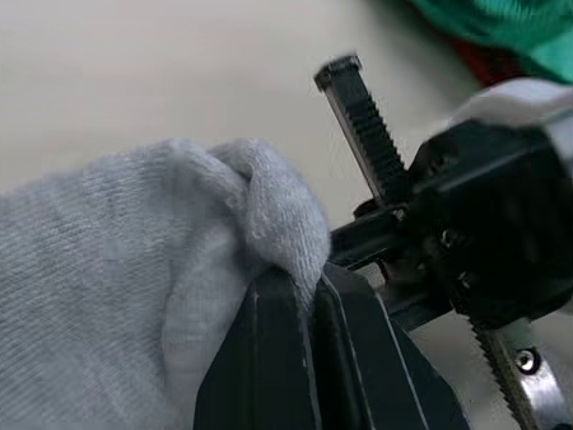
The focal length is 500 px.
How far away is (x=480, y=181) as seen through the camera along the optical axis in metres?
0.10

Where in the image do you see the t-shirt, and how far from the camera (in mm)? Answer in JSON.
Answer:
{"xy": [461, 51], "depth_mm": 311}

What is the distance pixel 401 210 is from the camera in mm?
134

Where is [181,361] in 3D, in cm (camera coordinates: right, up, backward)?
(-1.9, -2.7, -8.9)

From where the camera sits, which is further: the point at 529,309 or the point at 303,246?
the point at 529,309

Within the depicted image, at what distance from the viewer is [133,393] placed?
9.4cm

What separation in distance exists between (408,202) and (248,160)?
53 mm

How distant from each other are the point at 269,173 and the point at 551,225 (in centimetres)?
5.8

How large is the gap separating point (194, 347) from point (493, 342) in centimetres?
7.8

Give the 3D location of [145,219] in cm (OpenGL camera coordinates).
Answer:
(-2.8, -0.1, -9.7)

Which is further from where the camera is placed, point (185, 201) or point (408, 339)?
point (185, 201)

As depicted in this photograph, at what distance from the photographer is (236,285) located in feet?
0.30

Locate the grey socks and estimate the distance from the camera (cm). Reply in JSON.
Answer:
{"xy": [54, 353], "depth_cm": 9.0}

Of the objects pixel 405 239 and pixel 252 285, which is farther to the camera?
pixel 405 239

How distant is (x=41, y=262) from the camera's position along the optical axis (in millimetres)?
88

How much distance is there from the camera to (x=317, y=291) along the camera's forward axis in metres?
0.08

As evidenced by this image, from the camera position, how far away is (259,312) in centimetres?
7.2

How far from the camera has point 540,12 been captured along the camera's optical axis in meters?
0.27
